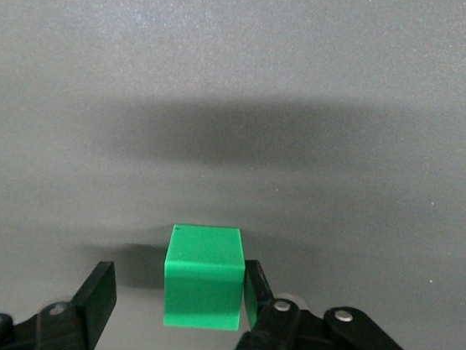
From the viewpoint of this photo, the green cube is 5.5 inches away.
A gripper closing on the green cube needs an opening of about 1.4 inches.
